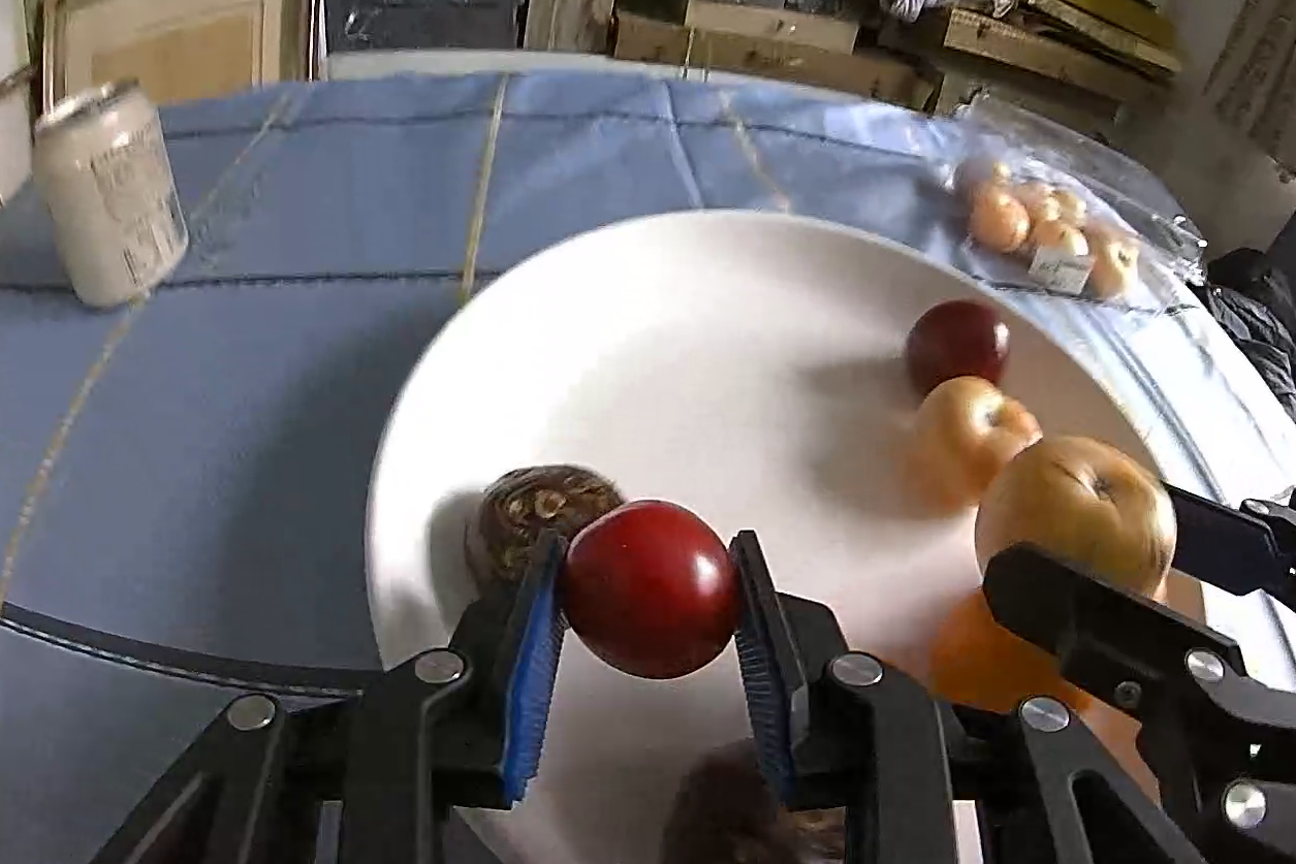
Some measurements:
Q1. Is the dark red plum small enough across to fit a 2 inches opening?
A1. yes

